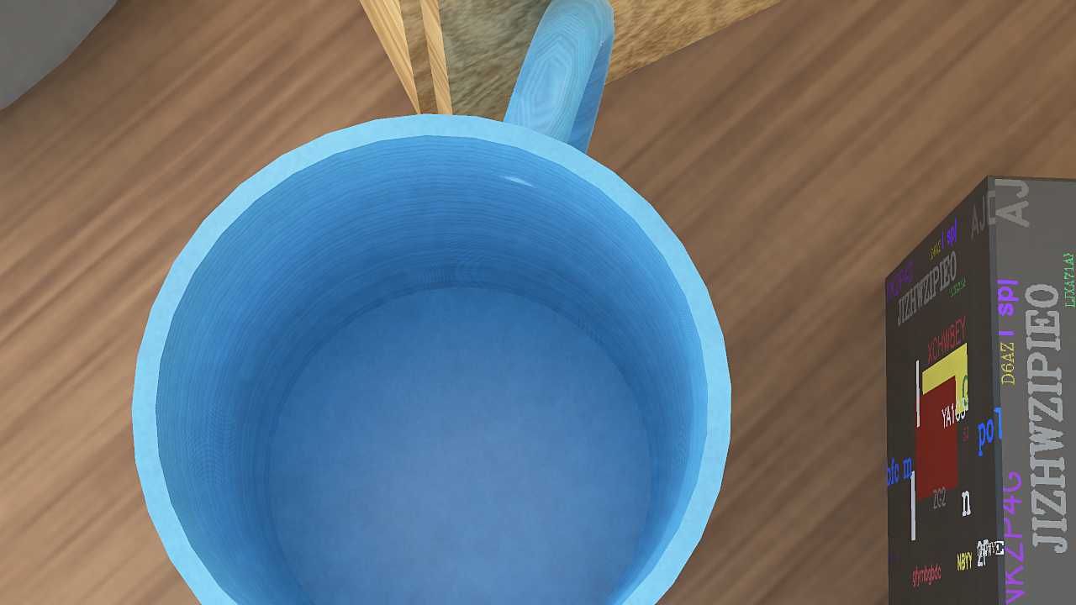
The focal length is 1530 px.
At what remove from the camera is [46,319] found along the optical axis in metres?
0.292

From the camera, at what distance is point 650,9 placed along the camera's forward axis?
0.904ft

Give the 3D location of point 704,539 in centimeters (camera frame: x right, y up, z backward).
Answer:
(3.1, -4.4, -28.5)

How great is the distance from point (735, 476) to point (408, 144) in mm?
111

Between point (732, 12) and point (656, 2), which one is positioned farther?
point (732, 12)

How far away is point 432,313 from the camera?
28.9 centimetres

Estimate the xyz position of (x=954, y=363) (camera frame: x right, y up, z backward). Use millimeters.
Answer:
(66, -10, -244)

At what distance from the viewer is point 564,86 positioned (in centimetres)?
21.7

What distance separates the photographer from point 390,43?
0.943 ft

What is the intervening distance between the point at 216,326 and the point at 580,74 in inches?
2.50

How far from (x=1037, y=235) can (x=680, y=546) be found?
7.8 cm

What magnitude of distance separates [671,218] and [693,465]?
102mm

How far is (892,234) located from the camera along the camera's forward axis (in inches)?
11.72

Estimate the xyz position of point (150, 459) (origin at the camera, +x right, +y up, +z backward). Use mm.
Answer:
(-49, -20, -194)

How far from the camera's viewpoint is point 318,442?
0.284 metres

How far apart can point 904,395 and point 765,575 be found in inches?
1.66

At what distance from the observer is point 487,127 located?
20.4cm

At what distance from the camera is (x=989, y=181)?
0.229m

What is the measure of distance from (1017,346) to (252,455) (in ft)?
0.419

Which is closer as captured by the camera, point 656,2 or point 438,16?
point 438,16

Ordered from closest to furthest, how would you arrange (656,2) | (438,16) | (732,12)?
(438,16), (656,2), (732,12)

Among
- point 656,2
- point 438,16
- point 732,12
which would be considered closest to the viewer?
point 438,16
